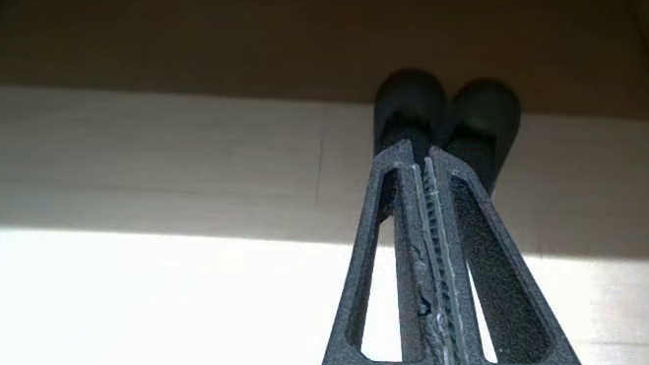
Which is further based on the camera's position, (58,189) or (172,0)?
(172,0)

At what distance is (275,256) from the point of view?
83.4 cm

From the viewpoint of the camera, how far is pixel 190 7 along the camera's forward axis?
3.769ft

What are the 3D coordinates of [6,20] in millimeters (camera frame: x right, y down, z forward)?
(-544, -279, 1137)

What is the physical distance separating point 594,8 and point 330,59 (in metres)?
0.498

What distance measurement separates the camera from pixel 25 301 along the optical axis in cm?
80.7

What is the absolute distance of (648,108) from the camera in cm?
97.7

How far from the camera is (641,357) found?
0.733m

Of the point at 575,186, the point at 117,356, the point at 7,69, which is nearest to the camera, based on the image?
the point at 117,356

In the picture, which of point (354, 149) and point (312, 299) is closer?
point (312, 299)

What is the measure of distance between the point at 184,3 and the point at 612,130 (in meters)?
0.756

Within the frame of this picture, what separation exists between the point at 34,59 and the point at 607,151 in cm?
91.7

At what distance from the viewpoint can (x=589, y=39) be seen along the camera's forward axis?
3.539 ft

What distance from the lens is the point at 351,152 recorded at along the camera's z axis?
3.071 ft

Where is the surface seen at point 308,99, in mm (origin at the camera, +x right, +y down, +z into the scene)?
(-23, -129, 1003)

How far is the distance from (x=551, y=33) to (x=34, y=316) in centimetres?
90.5

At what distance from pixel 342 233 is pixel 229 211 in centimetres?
15.7

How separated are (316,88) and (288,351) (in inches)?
17.25

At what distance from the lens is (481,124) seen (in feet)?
2.978

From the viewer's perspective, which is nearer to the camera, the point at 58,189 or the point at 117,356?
the point at 117,356

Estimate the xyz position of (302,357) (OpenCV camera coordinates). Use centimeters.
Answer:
(-2.4, 20.5, 74.9)

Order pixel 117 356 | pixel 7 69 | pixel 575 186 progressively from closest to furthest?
pixel 117 356, pixel 575 186, pixel 7 69

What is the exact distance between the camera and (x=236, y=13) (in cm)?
113.5
